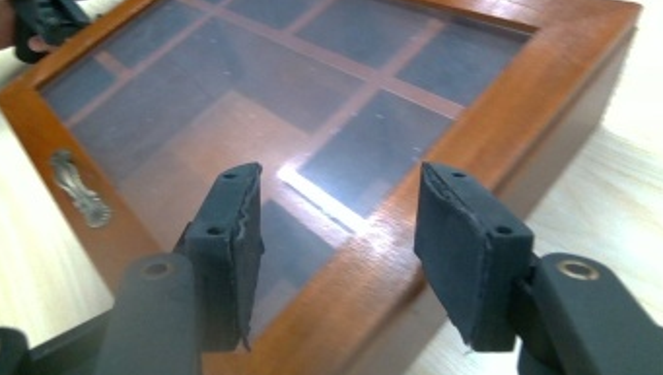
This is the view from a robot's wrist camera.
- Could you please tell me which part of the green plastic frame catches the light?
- The frame is brown wood, not green plastic.
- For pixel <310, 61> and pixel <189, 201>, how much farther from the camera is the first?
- 34mm.
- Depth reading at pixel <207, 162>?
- I'd estimate 178mm.
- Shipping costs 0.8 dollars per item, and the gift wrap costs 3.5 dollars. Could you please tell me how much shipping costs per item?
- Shipping costs 0.8 dollars per item.
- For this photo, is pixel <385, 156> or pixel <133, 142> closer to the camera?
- Closer: pixel <385, 156>
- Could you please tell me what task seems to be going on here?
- The gripper seems to be reaching for a wooden box with a clear panel, perhaps to open or move it.
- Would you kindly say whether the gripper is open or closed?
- It is open.
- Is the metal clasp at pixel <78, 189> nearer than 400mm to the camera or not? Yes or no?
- yes
